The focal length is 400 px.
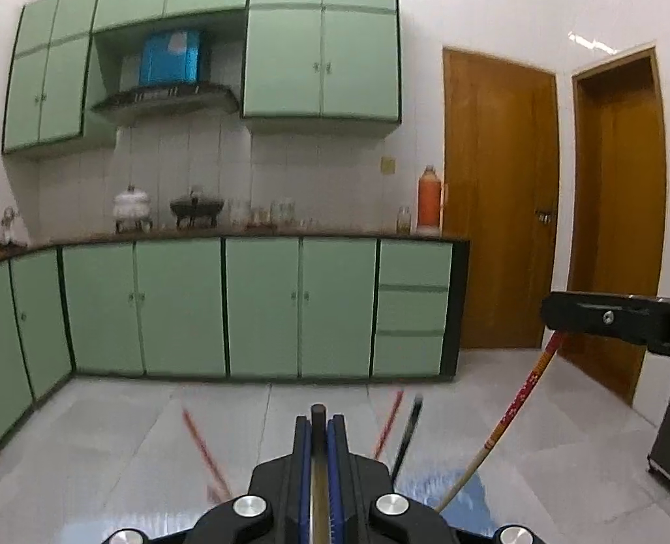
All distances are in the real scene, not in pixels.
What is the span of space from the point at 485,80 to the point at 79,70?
8.194 ft

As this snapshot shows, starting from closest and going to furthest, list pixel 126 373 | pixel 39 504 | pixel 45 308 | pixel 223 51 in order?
pixel 39 504 < pixel 45 308 < pixel 126 373 < pixel 223 51

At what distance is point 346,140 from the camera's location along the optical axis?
7.723ft

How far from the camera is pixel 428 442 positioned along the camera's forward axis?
4.931 ft

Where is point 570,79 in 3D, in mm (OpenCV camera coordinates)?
(1699, -1456, 2300)

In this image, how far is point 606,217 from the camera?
2.28m

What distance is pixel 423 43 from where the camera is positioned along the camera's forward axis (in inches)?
89.61

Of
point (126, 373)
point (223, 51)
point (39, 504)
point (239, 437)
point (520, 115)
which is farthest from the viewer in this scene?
point (520, 115)

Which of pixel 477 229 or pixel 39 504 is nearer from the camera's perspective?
pixel 39 504

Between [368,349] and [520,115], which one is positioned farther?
[520,115]

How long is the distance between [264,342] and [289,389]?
27.5 centimetres

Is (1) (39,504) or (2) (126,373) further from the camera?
(2) (126,373)

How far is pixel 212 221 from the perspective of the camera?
210.8 centimetres

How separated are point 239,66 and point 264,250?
1277 millimetres

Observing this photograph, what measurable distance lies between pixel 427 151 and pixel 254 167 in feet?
3.51

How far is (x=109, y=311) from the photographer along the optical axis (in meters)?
1.86

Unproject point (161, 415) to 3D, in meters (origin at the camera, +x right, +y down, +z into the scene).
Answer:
(-0.790, 0.634, 1.611)

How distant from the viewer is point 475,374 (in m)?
2.21

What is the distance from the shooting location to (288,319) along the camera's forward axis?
1.94 m

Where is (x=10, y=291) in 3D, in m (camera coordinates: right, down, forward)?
(-1.441, 0.031, 1.352)

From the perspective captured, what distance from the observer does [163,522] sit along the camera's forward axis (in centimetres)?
40.6

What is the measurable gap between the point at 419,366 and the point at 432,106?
159.8 centimetres

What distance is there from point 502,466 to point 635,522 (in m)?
0.60
